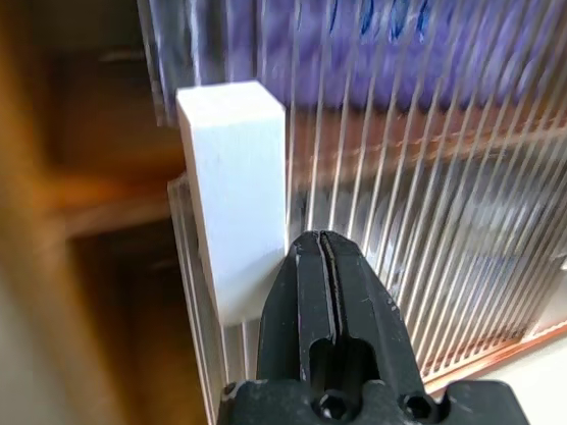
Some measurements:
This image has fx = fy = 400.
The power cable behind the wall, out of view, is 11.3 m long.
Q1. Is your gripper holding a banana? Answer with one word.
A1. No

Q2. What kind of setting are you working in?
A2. You are close to a clear ribbed panel, with blurry brown wooden shelving behind it.

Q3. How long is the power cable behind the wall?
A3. 11.3 m

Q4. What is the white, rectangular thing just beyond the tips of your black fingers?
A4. It looks like a white block-shaped handle attached to the clear ribbed panel.

Q5. In this picture, how far from the camera is pixel [226, 415]? Tell me briefly.
A5. About 5.6 centimeters from the camera.

